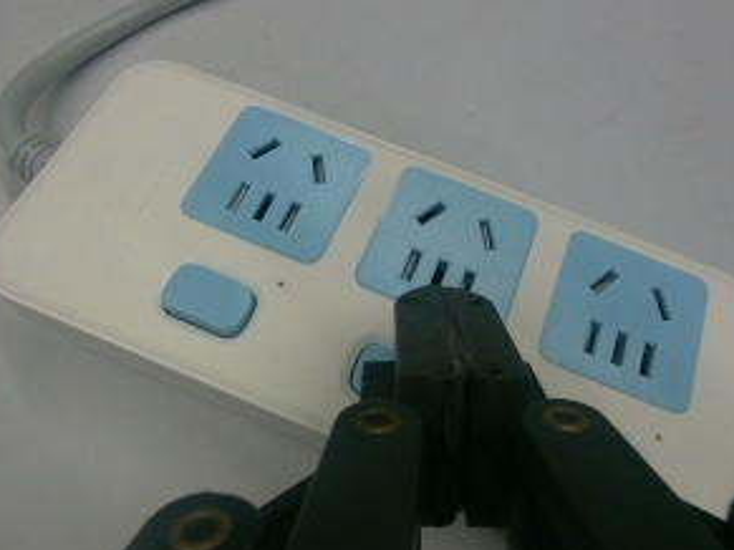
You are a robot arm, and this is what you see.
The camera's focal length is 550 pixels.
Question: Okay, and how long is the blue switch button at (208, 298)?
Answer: 1.9 cm

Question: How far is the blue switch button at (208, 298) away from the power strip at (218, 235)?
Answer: 1.6 cm

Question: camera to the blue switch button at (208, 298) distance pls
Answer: 11.2 cm

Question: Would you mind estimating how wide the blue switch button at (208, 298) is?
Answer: 1.2 cm

